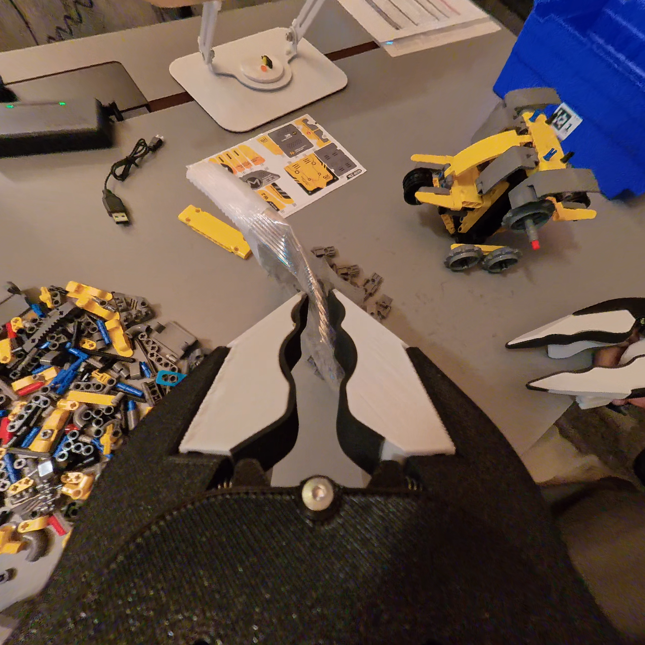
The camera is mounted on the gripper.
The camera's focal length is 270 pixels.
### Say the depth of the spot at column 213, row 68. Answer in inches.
15.2 in

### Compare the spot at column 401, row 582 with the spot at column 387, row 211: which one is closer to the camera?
the spot at column 401, row 582

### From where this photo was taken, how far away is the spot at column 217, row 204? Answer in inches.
6.1 in

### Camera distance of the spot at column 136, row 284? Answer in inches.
10.8 in

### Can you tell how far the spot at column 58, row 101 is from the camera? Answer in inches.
12.4 in

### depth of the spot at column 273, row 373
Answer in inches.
3.3 in

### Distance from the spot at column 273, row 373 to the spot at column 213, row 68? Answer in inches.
19.9 in

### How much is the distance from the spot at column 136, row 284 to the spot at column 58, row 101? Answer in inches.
9.8 in

